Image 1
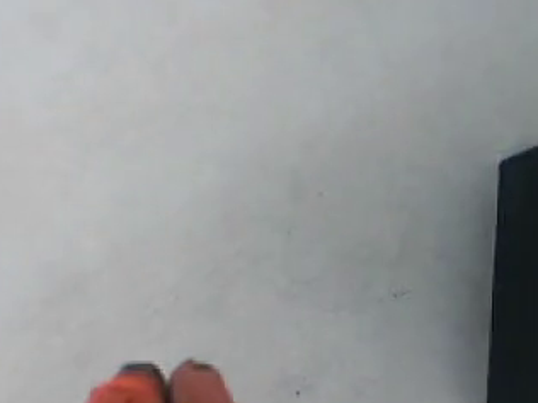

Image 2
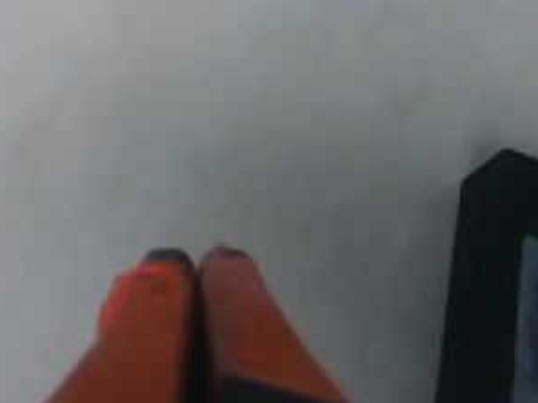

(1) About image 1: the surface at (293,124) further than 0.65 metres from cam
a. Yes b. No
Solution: b
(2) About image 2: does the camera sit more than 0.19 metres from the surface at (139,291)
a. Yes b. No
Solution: b
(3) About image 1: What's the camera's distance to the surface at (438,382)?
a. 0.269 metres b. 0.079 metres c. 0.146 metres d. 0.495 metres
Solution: a
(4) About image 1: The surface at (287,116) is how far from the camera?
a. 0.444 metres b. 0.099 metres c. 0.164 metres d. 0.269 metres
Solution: d
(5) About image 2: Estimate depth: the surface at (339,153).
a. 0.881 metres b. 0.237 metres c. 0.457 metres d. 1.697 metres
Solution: b
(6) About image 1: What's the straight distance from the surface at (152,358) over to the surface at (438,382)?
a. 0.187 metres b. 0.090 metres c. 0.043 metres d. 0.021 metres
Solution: b
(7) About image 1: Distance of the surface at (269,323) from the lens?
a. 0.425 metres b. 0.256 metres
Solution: b
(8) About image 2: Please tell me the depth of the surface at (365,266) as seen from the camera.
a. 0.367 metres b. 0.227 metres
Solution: b
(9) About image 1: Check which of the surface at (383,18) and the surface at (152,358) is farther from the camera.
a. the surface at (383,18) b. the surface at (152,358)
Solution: a
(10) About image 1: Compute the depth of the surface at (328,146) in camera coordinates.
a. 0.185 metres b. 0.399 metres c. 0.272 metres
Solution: c
